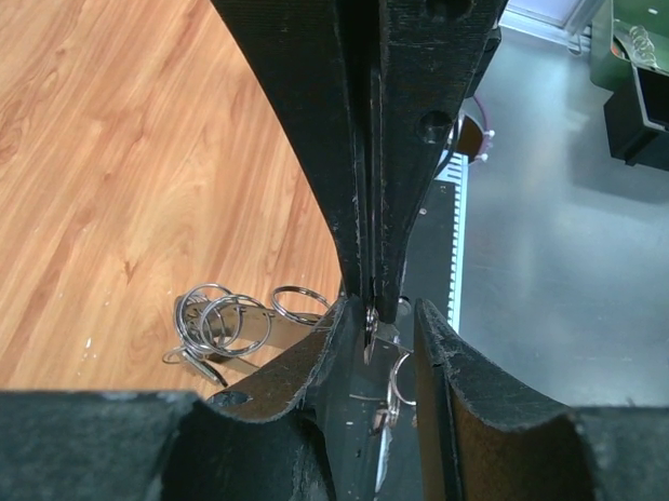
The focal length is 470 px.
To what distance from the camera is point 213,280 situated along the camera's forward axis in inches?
18.94

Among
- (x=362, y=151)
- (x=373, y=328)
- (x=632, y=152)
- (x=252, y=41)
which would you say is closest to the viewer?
(x=252, y=41)

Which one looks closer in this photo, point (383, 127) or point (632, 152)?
point (383, 127)

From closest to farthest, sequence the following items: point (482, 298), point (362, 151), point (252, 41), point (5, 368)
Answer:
1. point (252, 41)
2. point (362, 151)
3. point (5, 368)
4. point (482, 298)

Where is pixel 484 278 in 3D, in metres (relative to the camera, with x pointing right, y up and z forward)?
(0.172, -0.031, 0.518)

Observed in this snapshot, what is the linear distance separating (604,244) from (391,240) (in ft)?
1.77

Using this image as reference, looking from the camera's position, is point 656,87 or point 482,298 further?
point 656,87

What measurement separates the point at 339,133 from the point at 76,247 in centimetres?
44.5

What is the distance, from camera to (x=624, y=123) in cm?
60.6

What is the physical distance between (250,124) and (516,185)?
1.113ft

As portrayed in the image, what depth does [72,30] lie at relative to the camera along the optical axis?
1.940 ft

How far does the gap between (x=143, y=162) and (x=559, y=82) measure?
59.2cm

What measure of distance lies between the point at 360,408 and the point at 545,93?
20.94 inches

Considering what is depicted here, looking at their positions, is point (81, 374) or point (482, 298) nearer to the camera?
point (81, 374)

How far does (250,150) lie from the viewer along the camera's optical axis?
0.55 m

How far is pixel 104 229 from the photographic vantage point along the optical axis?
0.49 m

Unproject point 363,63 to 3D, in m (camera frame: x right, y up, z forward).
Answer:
(0.006, 0.040, 0.098)

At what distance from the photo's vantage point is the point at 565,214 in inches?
22.55

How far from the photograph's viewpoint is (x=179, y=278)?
477 mm

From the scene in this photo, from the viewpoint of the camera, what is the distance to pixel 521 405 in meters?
0.07

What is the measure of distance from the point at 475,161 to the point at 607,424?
595mm

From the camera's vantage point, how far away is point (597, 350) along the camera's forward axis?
1.630 ft

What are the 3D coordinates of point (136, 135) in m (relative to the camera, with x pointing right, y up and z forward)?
(-0.216, 0.127, 0.541)
